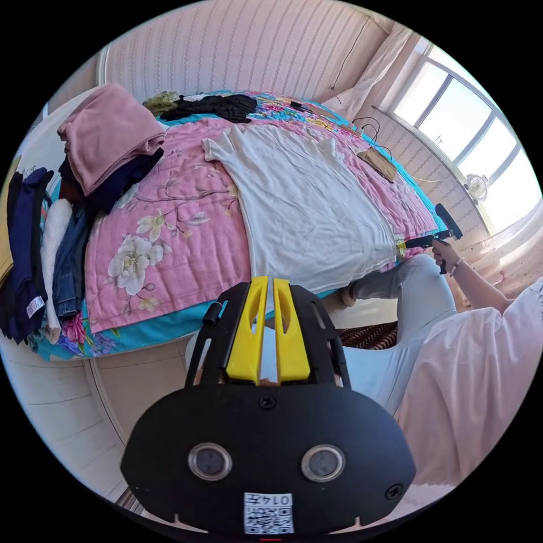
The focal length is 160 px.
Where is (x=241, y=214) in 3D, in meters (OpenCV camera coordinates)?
(-0.061, -0.120, 0.291)

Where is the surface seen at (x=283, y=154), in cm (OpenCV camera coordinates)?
(3.5, -39.0, 41.8)

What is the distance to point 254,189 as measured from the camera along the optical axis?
31.6cm

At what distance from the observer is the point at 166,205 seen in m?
0.254

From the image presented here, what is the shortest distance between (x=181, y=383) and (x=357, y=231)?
885mm

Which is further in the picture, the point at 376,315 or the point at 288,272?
the point at 376,315

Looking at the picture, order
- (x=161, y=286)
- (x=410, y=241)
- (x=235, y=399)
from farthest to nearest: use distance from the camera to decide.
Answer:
(x=410, y=241) → (x=161, y=286) → (x=235, y=399)

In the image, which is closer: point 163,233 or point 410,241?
point 163,233

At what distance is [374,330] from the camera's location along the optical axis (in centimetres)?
42.3

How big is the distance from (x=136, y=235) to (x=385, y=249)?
58.2cm

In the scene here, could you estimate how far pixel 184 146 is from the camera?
33.7 centimetres

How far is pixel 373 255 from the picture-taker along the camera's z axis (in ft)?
1.174

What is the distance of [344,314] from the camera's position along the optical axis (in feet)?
2.928

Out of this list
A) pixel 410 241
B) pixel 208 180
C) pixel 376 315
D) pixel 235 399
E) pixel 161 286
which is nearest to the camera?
pixel 235 399

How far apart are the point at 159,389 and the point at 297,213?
89.8 cm

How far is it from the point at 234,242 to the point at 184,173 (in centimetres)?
24.1

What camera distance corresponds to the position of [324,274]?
12.23 inches

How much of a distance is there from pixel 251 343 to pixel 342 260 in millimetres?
300

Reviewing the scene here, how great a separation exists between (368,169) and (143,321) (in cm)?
88.6

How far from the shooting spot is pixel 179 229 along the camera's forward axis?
248mm

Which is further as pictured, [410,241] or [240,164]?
[410,241]

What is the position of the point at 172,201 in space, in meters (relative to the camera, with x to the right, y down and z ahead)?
(-0.199, -0.150, 0.260)

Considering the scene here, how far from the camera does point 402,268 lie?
0.410 meters
